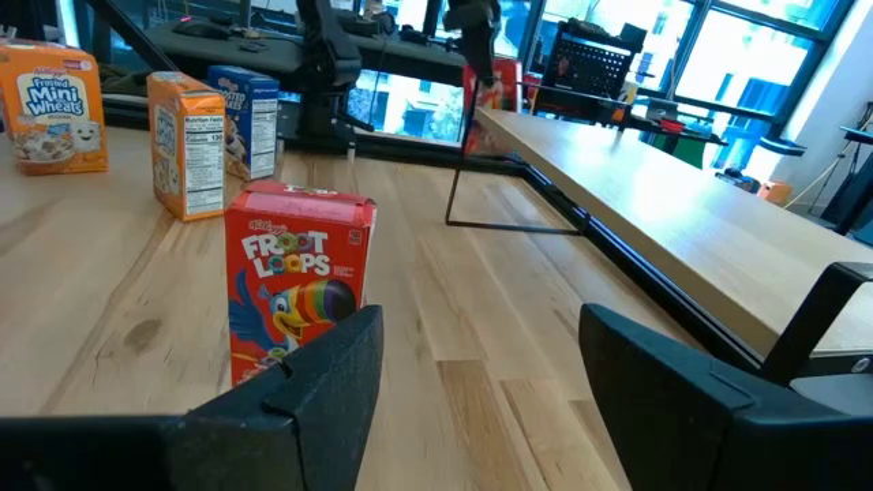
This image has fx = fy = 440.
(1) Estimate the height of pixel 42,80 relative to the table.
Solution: Its height is 3.8 inches.
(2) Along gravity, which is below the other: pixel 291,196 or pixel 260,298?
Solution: Pixel 260,298 is lower.
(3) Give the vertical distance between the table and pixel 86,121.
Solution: Its height is 2.2 inches.
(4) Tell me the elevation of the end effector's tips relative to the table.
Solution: The tips are 6.5 inches up.
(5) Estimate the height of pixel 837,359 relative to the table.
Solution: Its height is 5.8 inches.
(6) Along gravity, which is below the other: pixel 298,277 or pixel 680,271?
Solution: It's pixel 298,277.
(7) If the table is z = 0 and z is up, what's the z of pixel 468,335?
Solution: It's 0.0 inches up.
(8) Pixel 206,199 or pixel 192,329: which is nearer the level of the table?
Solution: Pixel 192,329 is lower.
